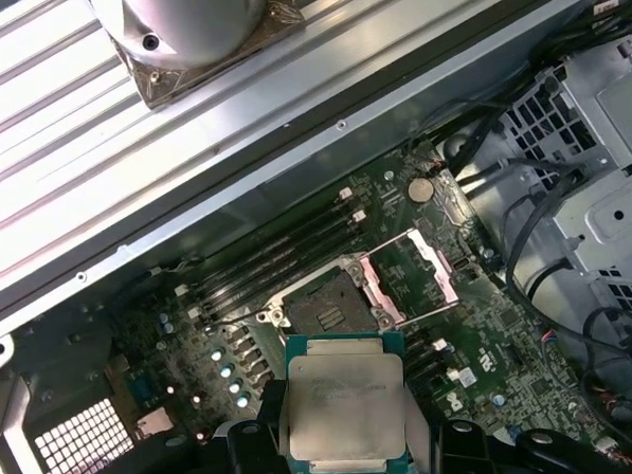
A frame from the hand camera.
Question: So how far away from us is the spot at pixel (x=102, y=439) in this picture? Roughly is fine.
Answer: 27 cm

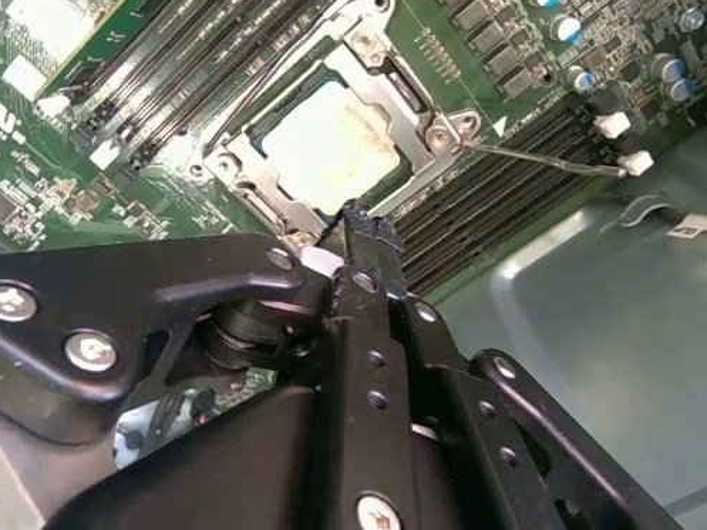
Question: So how far away from us is the spot at pixel (x=694, y=12) in this picture? Roughly is fine.
Answer: 21 cm

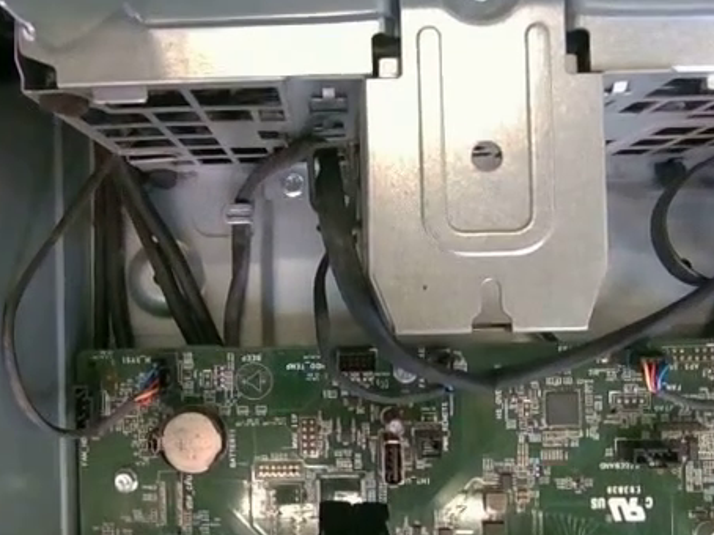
Question: So how far away from us is the spot at pixel (x=515, y=266) in this picture? Roughly is fine.
Answer: 13 cm

